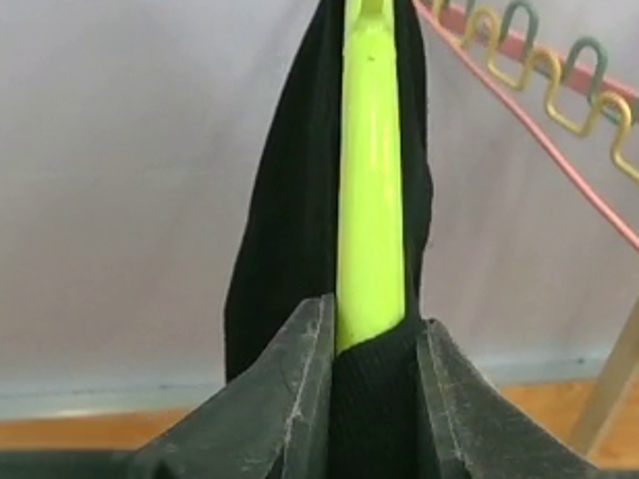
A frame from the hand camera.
**Compute the depth of pixel column 69, row 166 in camera coordinates. Reply in plain English.**
Maybe 23.1 inches.

**Checking: how far is pixel column 600, row 283 from pixel column 42, row 25? Reply in plain English.**
21.6 inches or so.

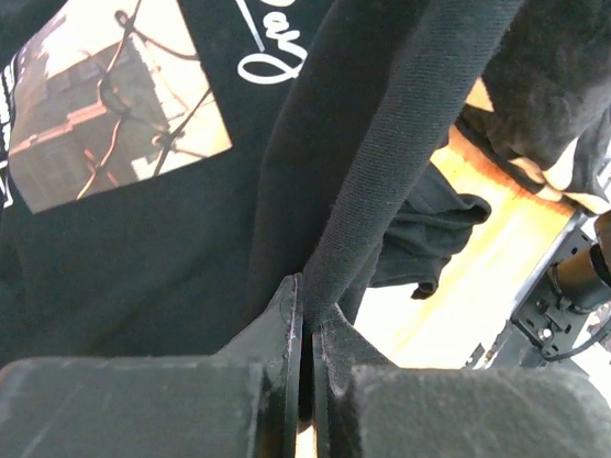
**Compute the depth of pixel column 470, row 49 in camera coordinates. Reply in plain English.**
Maybe 3.1 inches.

**Checking: how far is pixel column 601, row 8 from pixel column 470, row 49? Reply in plain English.**
17.9 inches or so.

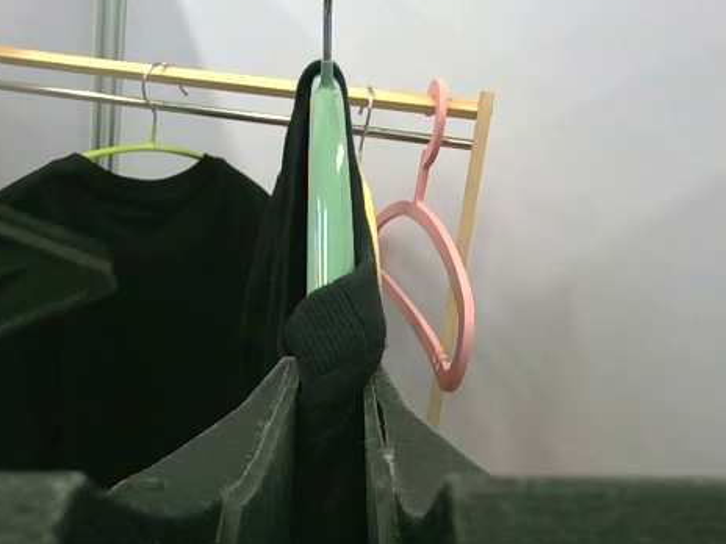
**Compute the depth of pixel column 2, row 185 in camera coordinates. Reply in plain English.**
Maybe 33.9 inches.

**Checking: how far is pixel column 554, row 369 from pixel column 155, row 282? Reply in plain English.**
18.2 inches or so.

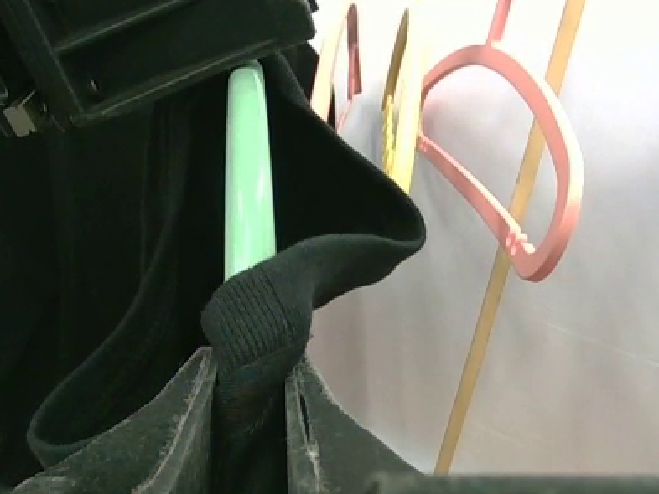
**Compute the depth of pixel column 524, row 444 in camera coordinates. Reply in plain English.**
Maybe 29.2 inches.

**Checking: how far is pixel column 17, row 32 from pixel column 104, row 29? Reply in plain English.**
1.0 inches or so.

